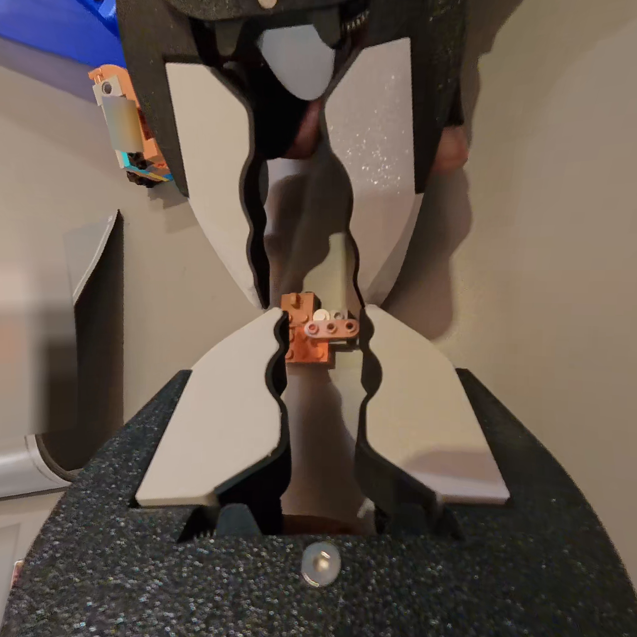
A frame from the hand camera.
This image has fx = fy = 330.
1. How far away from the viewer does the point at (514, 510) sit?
about 5.8 centimeters
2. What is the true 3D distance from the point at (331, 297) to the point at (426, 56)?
about 9.5 centimeters
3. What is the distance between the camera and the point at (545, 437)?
about 12.3 centimeters
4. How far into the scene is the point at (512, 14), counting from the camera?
about 17.2 centimeters
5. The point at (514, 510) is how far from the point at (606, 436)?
about 9.2 centimeters
